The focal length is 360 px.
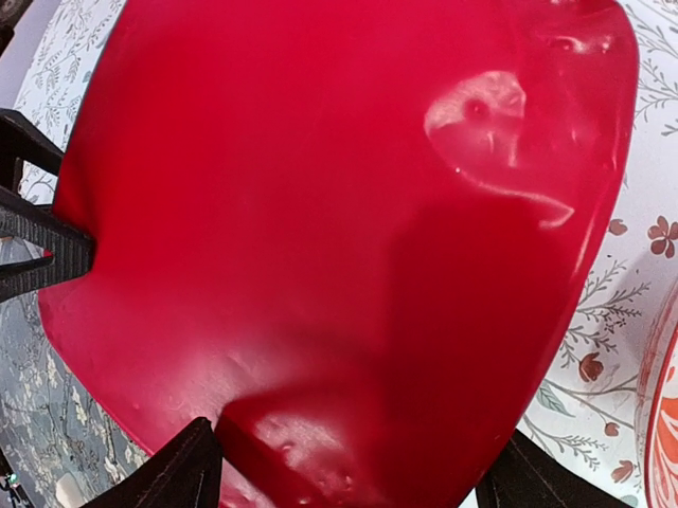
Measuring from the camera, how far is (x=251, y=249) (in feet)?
0.291

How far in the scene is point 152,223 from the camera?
0.102m

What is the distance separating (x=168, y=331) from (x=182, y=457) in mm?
39

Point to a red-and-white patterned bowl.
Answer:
(663, 423)

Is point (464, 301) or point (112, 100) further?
point (112, 100)

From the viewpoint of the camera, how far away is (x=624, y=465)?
0.333ft

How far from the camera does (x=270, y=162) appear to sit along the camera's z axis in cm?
8.8

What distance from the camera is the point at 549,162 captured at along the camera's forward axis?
66 mm

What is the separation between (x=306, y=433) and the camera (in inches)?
3.20

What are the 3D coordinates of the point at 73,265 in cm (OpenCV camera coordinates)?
(-9.9, 0.5, 10.8)

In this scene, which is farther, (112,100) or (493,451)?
(112,100)

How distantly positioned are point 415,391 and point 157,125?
10.9 cm

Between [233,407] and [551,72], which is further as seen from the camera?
[233,407]

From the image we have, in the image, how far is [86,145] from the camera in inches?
4.60

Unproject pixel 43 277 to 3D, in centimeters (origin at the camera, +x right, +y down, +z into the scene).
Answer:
(-11.0, 0.9, 10.3)

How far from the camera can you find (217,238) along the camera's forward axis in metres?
0.093

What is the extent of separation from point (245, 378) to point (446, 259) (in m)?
0.058

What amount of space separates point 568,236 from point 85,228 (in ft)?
0.505
